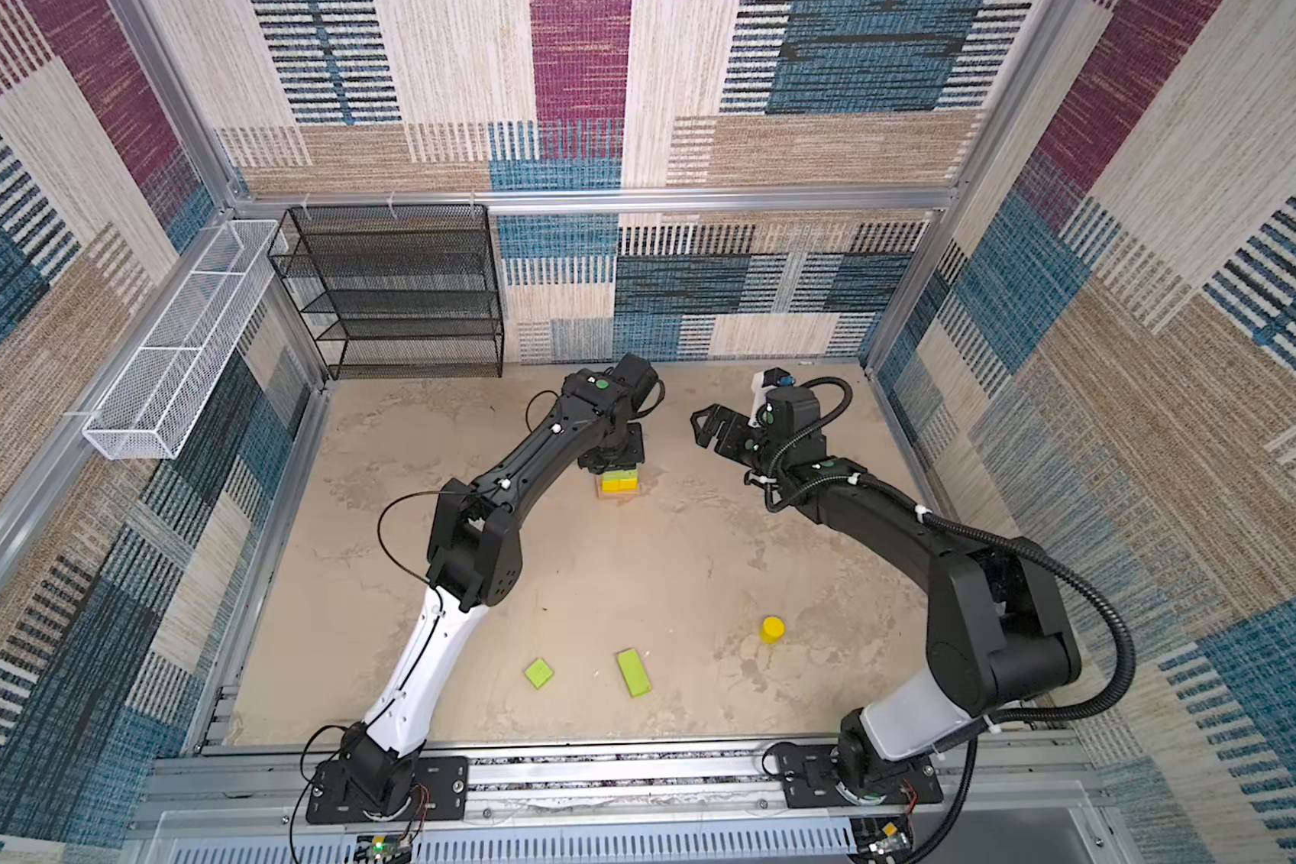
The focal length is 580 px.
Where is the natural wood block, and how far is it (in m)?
(602, 493), 1.023 m
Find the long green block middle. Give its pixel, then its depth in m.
(634, 671), 0.835 m
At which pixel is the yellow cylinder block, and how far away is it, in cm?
(774, 628), 85.9 cm
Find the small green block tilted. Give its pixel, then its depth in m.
(538, 671), 0.834 m
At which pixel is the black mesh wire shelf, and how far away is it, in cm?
(391, 290), 112.0 cm
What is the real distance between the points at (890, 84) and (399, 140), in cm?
73.0
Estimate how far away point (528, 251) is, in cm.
106.1
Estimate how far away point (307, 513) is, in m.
1.044
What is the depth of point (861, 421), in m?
1.133
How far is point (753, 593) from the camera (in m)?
0.917
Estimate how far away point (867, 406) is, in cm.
115.7
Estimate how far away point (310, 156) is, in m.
0.906
